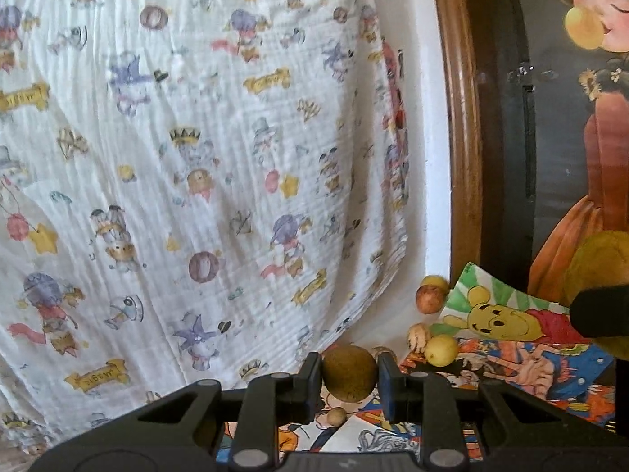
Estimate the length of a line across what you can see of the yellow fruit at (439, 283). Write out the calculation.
True span ~ 6.9 cm
Edges: (423, 278), (450, 287)
Apparent span = sqrt((450 - 423)**2 + (287 - 278)**2) = 28 px
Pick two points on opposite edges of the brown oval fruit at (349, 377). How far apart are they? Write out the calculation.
True span ~ 2.6 cm
Edges: (349, 345), (349, 402)
Apparent span = 402 - 345 = 57 px
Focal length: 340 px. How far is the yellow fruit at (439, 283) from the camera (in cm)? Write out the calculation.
Distance = focal length * true span / apparent span = 340 * 6.9 / 28 = 83.8 cm
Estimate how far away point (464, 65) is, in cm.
60.4
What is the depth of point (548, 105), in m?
0.691
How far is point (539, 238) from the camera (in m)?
0.834
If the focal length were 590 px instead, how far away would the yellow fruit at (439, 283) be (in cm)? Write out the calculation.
Distance = focal length * true span / apparent span = 590 * 6.9 / 28 = 145.4 cm
